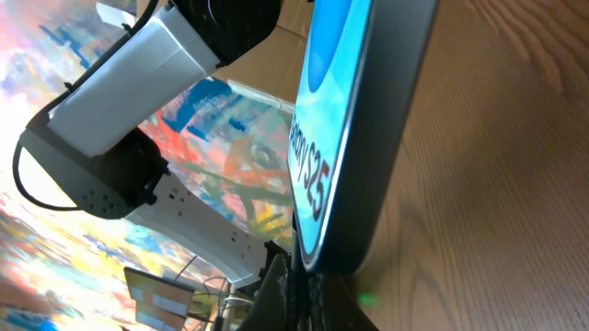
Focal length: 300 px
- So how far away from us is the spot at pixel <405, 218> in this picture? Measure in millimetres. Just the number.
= 408
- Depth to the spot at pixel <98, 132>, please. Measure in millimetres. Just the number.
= 284
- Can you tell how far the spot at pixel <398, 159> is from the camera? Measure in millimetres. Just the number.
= 475
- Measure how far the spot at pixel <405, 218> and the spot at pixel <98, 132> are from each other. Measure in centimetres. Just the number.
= 38
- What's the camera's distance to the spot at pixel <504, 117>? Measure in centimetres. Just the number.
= 31
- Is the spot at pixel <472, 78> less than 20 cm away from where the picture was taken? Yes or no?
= no
